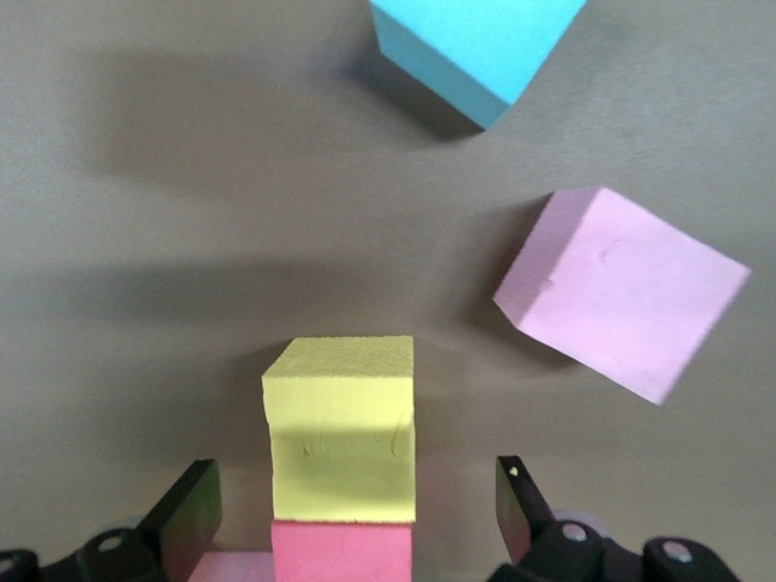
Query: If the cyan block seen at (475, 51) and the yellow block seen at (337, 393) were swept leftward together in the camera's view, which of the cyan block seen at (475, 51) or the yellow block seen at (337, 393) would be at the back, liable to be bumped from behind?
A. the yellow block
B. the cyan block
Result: B. the cyan block
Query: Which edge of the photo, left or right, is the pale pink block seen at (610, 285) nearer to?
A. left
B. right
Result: B. right
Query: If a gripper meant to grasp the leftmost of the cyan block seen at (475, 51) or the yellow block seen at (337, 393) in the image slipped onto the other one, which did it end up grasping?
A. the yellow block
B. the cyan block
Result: B. the cyan block
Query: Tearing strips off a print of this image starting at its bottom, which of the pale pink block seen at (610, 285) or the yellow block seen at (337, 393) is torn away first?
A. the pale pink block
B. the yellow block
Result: B. the yellow block
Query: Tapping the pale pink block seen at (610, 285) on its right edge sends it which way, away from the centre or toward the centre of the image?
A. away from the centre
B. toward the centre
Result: B. toward the centre
